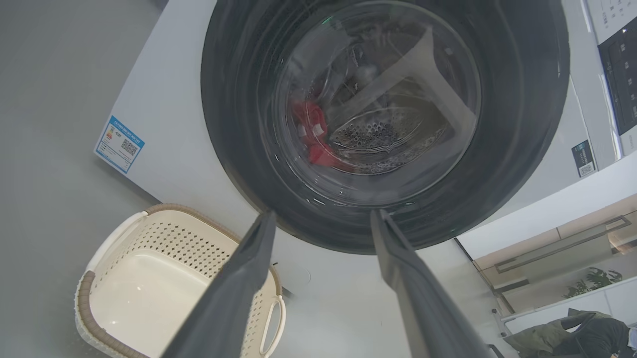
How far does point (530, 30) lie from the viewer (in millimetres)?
242

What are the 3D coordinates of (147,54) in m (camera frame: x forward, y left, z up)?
(0.327, 0.235, 0.163)

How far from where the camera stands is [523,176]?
0.31 metres

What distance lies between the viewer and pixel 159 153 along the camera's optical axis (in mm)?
416

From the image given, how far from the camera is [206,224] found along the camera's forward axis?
41.7 cm

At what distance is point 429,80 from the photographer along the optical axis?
13.41 inches

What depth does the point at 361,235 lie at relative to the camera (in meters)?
0.41

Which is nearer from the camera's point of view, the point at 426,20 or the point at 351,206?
the point at 426,20

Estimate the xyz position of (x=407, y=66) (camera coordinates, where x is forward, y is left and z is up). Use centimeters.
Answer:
(34.5, -12.8, 15.2)

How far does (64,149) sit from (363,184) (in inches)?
21.28

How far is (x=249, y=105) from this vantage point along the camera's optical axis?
341 millimetres

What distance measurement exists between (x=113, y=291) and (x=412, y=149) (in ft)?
1.74

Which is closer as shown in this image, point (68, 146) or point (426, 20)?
point (426, 20)

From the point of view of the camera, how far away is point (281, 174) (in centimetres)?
38.4

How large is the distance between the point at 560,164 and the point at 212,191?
55.5 centimetres

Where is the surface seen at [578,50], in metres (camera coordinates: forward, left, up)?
(0.251, -0.289, 0.136)

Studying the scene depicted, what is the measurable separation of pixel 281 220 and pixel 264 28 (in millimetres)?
279

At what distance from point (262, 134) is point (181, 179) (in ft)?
0.64

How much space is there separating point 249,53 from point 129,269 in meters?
0.40

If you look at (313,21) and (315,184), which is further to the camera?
(315,184)

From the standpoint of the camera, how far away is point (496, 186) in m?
0.33
